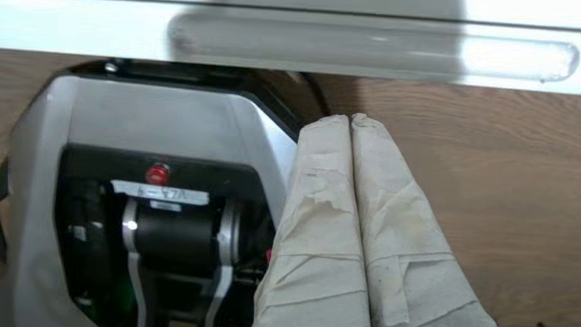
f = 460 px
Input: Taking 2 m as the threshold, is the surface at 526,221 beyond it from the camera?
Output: no
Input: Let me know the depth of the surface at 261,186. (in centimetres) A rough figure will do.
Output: It's roughly 55 cm from the lens.
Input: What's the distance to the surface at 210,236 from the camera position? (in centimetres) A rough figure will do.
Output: 65 cm or so.
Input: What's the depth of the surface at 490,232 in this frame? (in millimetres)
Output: Depth: 791 mm.
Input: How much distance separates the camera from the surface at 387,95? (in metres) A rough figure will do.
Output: It's roughly 0.71 m from the lens.
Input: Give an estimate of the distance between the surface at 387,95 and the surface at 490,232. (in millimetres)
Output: Straight line: 312 mm.
